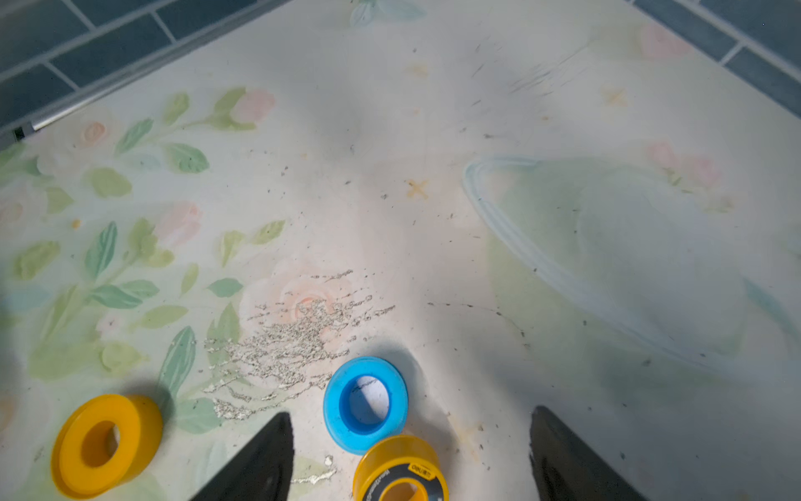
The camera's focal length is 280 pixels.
up or down in the picture so the gripper points at the blue roll at 354,435
Tell me briefly.
Down, as the camera sees it.
up or down in the picture so the gripper points at the yellow roll at 399,474
Tell me briefly.
Down, as the camera sees it.
You're trying to reach the blue roll at 354,435. Move left or right? Tell me briefly.
Hmm, left.
What is the depth gap between the gripper fingertips and the blue roll at 354,435, along the approach direction only? A rough figure will do. Tell me briefly.
Something like 2 inches.
